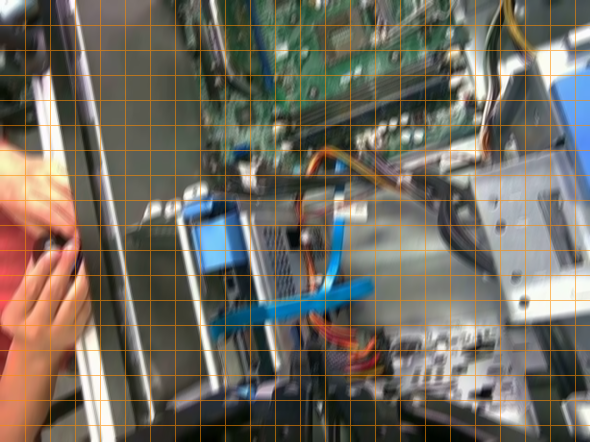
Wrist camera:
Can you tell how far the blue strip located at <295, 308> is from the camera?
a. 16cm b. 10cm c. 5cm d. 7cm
a
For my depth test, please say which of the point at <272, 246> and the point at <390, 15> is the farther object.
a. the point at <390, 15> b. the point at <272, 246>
a
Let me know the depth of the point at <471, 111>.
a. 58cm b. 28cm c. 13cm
b
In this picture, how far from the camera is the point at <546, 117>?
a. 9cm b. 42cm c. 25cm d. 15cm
d
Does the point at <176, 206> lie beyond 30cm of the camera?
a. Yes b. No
b
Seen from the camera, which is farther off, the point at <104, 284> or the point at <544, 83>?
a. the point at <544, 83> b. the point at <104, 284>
b
